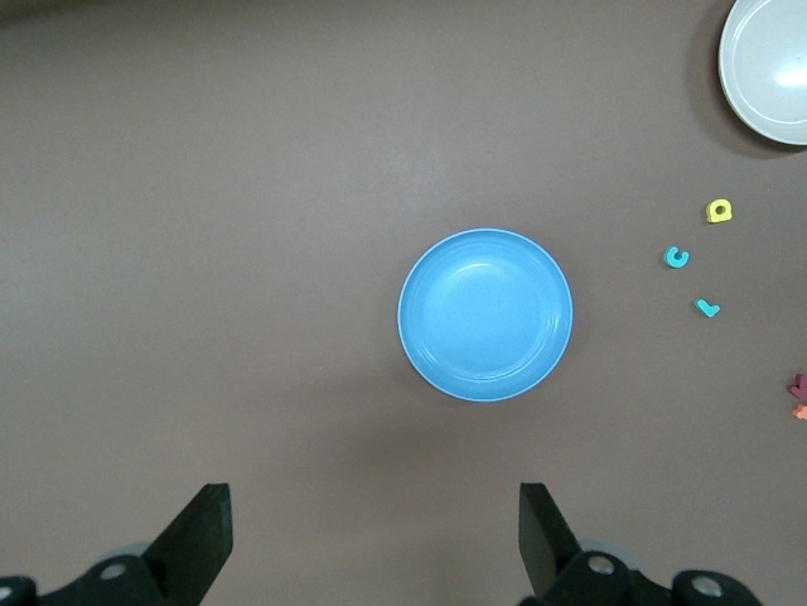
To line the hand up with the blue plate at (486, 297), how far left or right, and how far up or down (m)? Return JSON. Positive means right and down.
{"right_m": 0.101, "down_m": -0.039}
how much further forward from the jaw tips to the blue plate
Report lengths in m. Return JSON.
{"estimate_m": 0.410}
